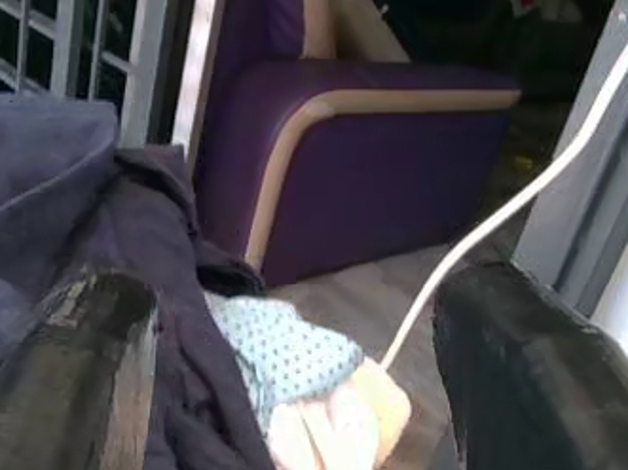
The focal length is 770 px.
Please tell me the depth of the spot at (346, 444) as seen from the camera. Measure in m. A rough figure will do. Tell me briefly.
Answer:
The spot at (346, 444) lies at roughly 0.33 meters from the camera.
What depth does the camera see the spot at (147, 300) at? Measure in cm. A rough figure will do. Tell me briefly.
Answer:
The camera sees the spot at (147, 300) at a depth of 9 centimeters.
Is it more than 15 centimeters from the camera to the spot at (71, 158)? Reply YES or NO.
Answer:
YES
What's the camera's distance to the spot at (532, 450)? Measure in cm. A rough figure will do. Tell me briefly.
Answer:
From the lens, the spot at (532, 450) is about 7 centimeters away.
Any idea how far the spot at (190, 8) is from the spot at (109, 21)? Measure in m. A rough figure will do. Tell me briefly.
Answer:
The spot at (190, 8) and the spot at (109, 21) are 0.14 meters apart.
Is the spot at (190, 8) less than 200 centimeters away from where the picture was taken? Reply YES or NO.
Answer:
YES
